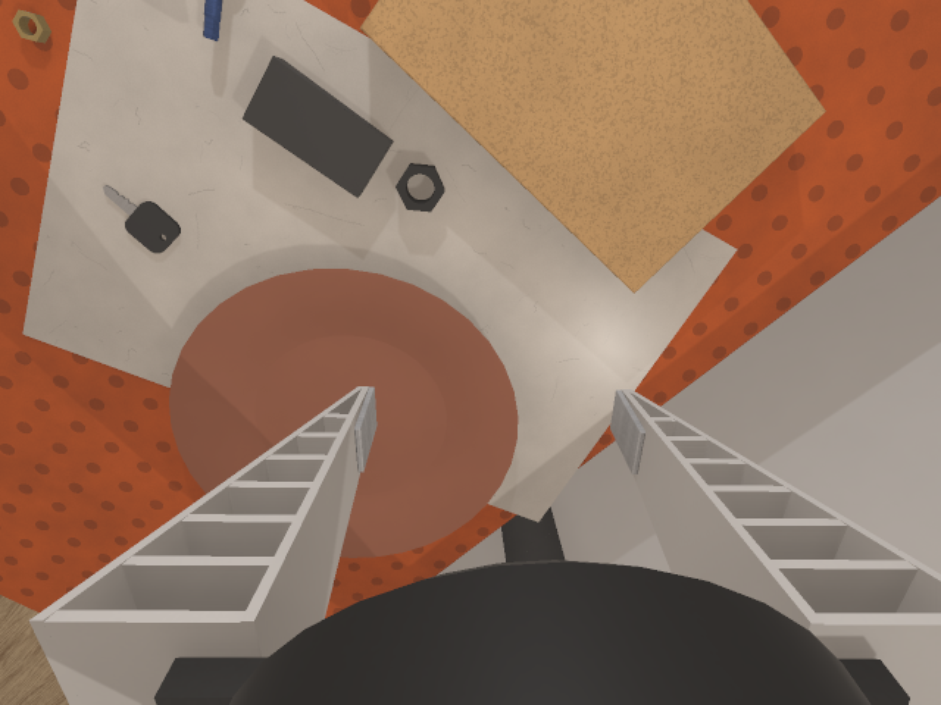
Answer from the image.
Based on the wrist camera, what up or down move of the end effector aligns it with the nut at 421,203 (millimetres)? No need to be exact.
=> up by 31 millimetres
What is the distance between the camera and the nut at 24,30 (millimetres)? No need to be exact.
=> around 268 millimetres
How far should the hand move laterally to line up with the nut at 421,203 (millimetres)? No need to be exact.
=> left by 35 millimetres
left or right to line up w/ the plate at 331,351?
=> left
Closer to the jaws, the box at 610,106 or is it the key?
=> the box
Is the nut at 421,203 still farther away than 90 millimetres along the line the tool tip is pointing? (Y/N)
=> Y
